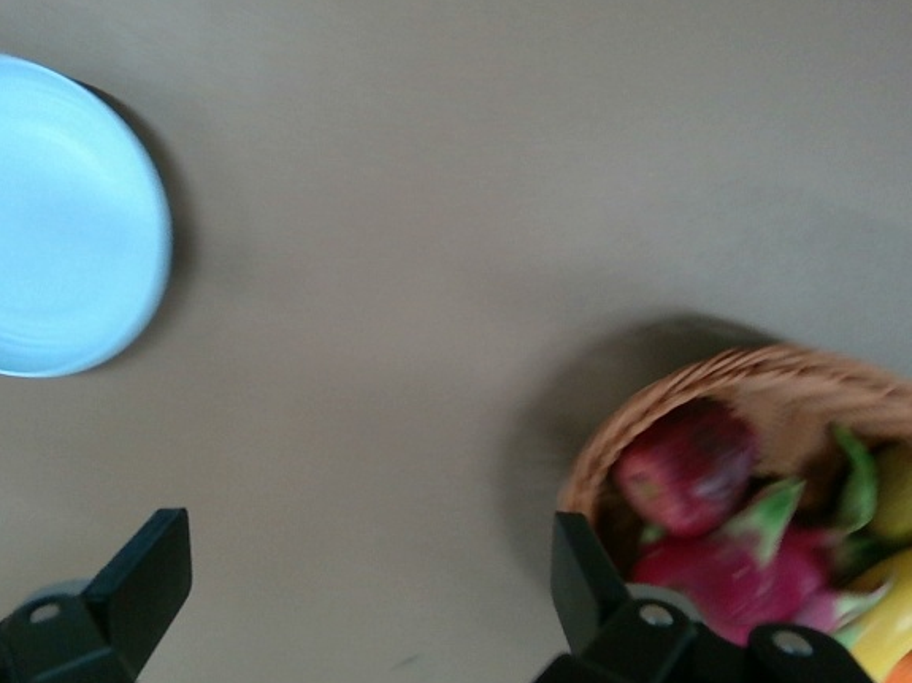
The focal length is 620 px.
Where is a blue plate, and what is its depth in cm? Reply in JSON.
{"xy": [35, 232], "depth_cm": 39.8}
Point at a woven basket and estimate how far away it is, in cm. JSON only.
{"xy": [793, 390], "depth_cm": 39.2}
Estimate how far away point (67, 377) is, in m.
0.43
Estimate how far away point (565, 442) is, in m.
0.43
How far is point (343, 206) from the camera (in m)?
0.40
